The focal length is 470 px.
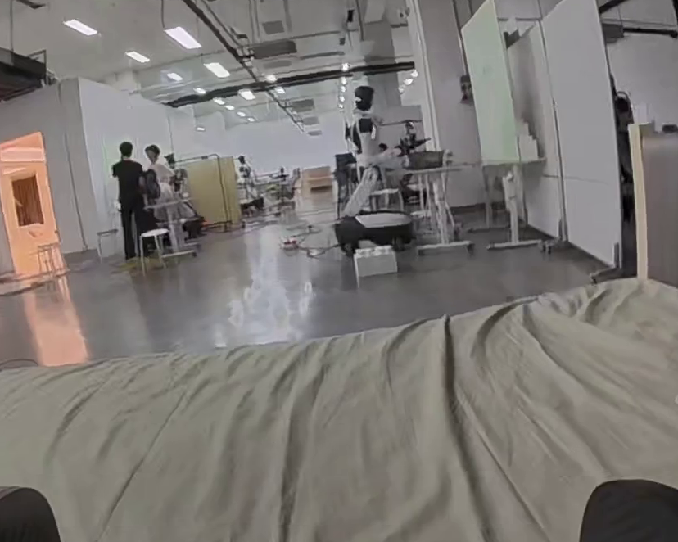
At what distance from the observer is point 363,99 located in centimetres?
402.8

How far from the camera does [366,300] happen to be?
2.974 meters

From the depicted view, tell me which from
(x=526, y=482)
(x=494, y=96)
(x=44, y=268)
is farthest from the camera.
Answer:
(x=44, y=268)

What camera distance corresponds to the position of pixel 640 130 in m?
0.932

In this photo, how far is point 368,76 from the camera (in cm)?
734.2

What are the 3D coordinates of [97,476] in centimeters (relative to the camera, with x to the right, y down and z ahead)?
(-33.0, 28.5, 54.5)

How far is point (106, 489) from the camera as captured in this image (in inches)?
20.33

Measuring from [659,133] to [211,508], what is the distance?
45.35 inches

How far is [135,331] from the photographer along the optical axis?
3.046m

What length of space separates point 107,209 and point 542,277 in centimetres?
633.1

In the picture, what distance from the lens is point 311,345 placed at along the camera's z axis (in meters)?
0.955

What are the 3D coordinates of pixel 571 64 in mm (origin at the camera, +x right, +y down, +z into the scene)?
(1531, -1341, 2606)

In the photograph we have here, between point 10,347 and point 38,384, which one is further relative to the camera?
point 10,347

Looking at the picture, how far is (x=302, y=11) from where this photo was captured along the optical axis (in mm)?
7428

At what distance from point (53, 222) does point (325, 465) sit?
7.565 meters

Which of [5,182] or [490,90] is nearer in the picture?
[490,90]

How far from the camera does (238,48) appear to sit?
24.570 ft

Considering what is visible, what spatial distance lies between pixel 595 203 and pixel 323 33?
20.929 ft

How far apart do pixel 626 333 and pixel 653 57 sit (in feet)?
31.944

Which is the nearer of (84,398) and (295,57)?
(84,398)

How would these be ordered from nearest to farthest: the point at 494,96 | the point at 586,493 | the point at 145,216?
the point at 586,493, the point at 494,96, the point at 145,216

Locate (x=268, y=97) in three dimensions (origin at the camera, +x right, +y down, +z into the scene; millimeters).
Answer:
(-1168, -2922, 7429)

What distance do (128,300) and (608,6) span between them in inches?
373.19
